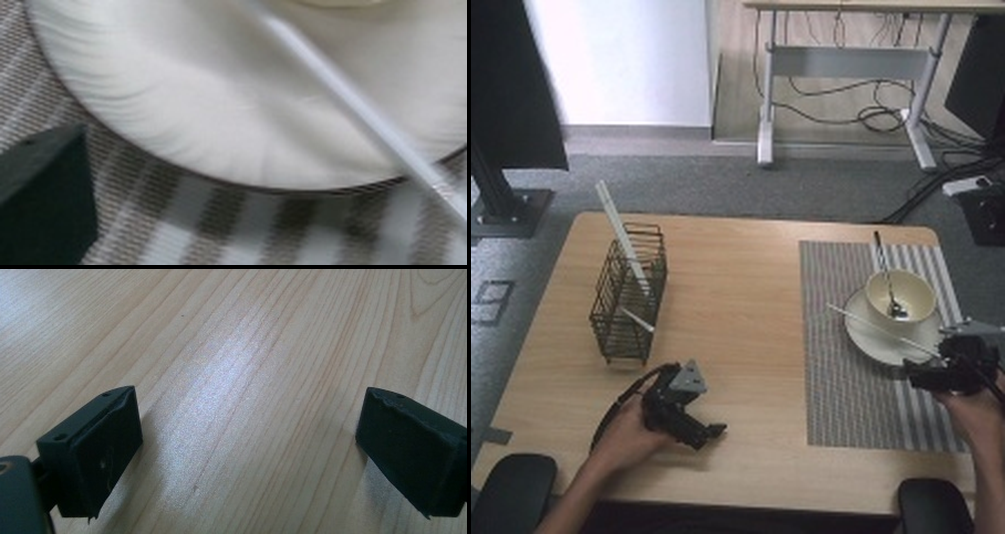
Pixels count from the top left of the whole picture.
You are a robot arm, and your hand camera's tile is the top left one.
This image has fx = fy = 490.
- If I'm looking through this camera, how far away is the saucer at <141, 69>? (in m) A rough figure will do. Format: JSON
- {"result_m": 0.17}
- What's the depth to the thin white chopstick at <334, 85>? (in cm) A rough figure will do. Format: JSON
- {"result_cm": 17}
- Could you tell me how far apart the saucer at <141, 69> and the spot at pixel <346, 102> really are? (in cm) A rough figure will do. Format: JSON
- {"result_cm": 7}
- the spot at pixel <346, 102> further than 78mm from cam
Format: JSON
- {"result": true}
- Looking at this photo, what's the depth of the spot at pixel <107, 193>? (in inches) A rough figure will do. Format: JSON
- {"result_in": 6}
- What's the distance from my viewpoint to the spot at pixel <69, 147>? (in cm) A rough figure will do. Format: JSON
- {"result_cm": 8}
